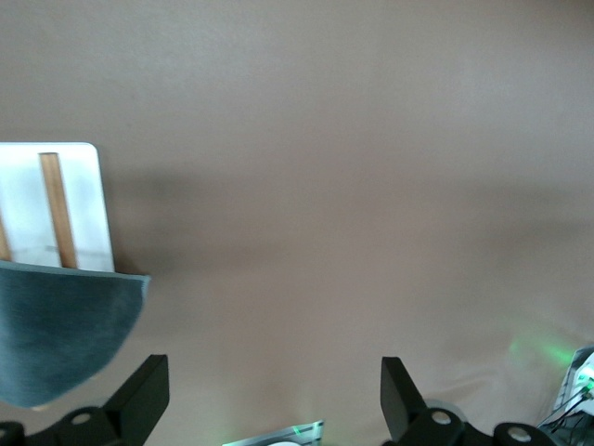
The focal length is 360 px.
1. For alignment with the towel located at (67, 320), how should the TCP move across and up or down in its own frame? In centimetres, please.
It's 21.0 cm left and 4.1 cm down.
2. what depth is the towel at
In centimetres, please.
I'd estimate 33.7 cm.
